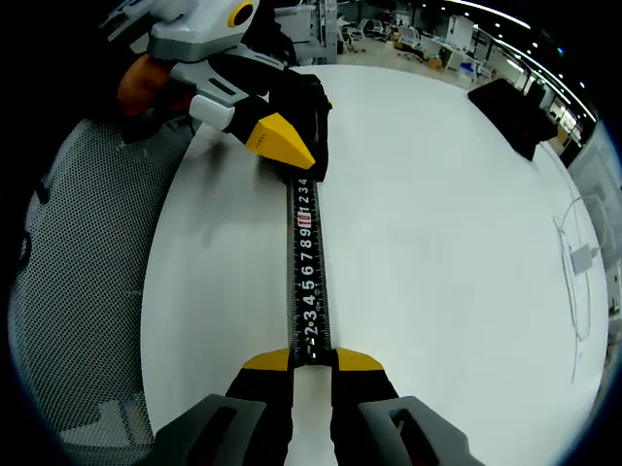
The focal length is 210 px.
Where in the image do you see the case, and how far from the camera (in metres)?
(309, 102), 0.139 metres

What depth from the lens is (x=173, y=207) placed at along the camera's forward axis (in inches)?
6.98

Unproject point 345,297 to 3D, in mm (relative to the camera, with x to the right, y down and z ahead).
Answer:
(22, 35, 137)

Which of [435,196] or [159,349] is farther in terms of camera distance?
[435,196]

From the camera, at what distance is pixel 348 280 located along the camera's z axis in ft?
0.464

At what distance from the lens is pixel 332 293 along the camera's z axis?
0.138 metres

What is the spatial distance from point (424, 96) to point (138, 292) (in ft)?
1.610

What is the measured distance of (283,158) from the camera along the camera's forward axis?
136 millimetres

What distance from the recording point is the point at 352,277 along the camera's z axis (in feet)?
0.466

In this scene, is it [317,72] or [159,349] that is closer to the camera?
[159,349]

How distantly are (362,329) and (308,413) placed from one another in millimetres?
71

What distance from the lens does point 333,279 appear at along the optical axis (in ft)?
0.466

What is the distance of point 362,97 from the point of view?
0.778 feet

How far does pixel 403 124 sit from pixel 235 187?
21.3 cm

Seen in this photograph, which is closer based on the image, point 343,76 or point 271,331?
point 271,331

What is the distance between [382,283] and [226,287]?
11.4cm

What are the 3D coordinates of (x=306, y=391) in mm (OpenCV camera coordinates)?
(-4, 96, 112)

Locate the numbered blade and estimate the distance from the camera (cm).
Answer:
[306,263], 12.7 cm

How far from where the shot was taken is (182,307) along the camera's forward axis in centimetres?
13.7
